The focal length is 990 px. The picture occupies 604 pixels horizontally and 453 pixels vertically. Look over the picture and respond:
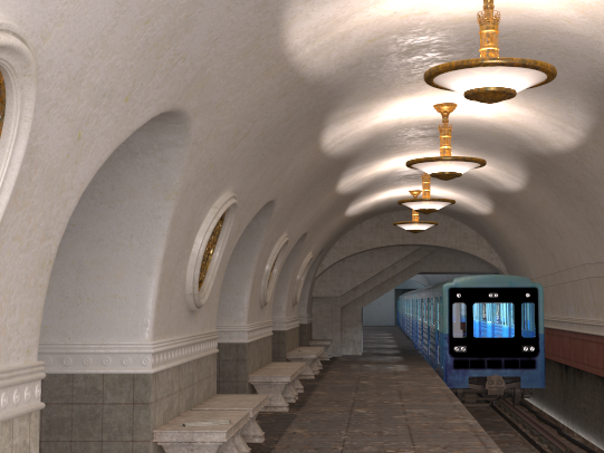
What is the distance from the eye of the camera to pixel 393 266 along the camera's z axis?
1110 inches

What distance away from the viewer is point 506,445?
18.4m

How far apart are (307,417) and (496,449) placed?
3.56 m

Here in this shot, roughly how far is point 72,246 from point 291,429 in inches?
195

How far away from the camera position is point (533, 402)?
2428 cm

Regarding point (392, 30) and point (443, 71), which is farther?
point (392, 30)

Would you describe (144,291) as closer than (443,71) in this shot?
No

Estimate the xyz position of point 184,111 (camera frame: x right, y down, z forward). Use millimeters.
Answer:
(-806, -798, 6860)

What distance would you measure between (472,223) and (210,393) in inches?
608

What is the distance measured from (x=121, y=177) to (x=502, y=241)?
17.4 meters

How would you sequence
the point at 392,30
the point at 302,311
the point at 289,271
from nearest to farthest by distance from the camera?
the point at 392,30 < the point at 289,271 < the point at 302,311

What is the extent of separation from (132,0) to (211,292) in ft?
20.6

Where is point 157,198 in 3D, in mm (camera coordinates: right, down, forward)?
(-1142, -228, 7938)

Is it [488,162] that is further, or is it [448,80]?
[488,162]

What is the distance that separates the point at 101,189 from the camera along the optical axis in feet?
26.0

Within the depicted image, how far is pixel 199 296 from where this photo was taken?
32.2 ft

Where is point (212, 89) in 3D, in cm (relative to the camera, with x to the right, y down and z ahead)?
(-63, -97, 705)

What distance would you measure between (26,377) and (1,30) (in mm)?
2103

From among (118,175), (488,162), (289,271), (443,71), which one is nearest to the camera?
(443,71)

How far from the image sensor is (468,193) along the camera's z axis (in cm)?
2080

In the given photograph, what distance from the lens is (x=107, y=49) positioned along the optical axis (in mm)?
4998

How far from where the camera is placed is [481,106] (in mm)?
12299

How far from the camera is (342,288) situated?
2752 cm
